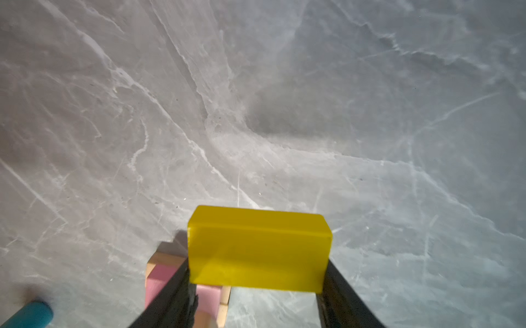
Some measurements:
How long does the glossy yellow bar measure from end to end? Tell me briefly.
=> Approximately 5.9 cm.
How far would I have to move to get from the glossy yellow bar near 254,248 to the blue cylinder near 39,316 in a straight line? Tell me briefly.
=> It's about 25.8 cm.
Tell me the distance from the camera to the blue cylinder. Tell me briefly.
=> Roughly 17.9 cm from the viewpoint.
